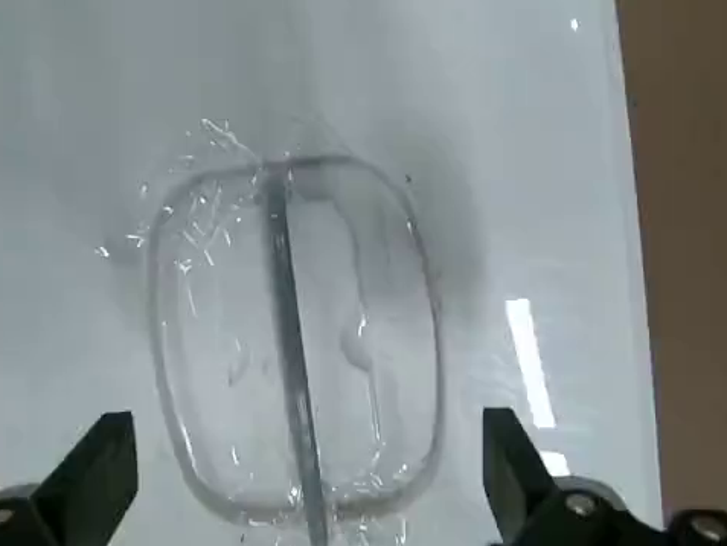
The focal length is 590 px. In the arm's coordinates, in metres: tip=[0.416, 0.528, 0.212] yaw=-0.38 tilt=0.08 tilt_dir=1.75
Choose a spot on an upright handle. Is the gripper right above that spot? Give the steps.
Upright handle: at (291, 357)
Spot straight below the gripper: (326, 365)
Gap right in the image ≈ -0.012 m
Gap up in the image ≈ 0.003 m
Image right, in the arm's axes = (cos(yaw), sin(yaw)) = (cos(-0.38), sin(-0.38)) = (0.929, -0.371)
Image up, in the arm's axes = (-sin(yaw), cos(yaw)) = (0.371, 0.929)
Move = gap right × image right + gap up × image up = -0.012 × (0.929, -0.371) + 0.003 × (0.371, 0.929) = (-0.010, 0.007) m
New position = tip + move = (0.416, 0.528) + (-0.010, 0.007) = (0.406, 0.535) m
Length of the move = √((-0.010)² + 0.007²) = 0.012 m
Lined up (within 0.02 m)? 0.012 < 0.02, so yes
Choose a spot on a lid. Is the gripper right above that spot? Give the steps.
Lid: at (55, 220)
Spot straight below the gripper: (326, 365)
Gap right in the image ≈ -0.091 m
Gap up in the image ≈ 0.049 m
Image right, in the arm's axes = (cos(yaw), sin(yaw)) = (cos(-0.38), sin(-0.38)) = (0.929, -0.371)
Image up, in the arm's axes = (-sin(yaw), cos(yaw)) = (0.371, 0.929)
Move = gap right × image right + gap up × image up = -0.091 × (0.929, -0.371) + 0.049 × (0.371, 0.929) = (-0.066, 0.079) m
New position = tip + move = (0.416, 0.528) + (-0.066, 0.079) = (0.350, 0.607) m
Length of the move = √((-0.066)² + 0.079²) = 0.103 m
Lined up (within 0.02 m)? 0.103 ≥ 0.02, so no
